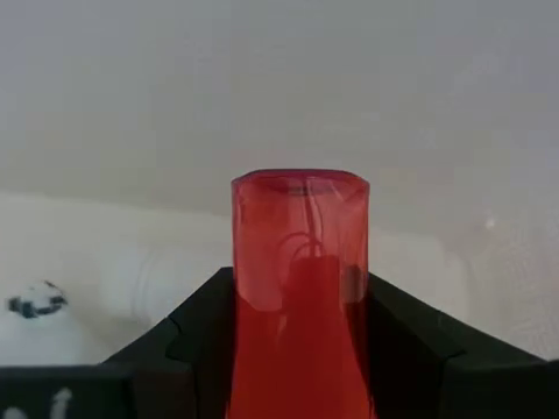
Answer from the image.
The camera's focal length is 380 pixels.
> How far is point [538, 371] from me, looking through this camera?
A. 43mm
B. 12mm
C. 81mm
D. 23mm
A
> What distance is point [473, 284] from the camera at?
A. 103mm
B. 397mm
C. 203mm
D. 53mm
C
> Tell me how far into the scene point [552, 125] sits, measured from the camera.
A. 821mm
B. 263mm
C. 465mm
B
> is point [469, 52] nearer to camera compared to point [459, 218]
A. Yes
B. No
B
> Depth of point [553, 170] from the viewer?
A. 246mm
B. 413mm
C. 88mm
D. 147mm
A
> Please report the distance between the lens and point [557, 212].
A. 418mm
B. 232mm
B
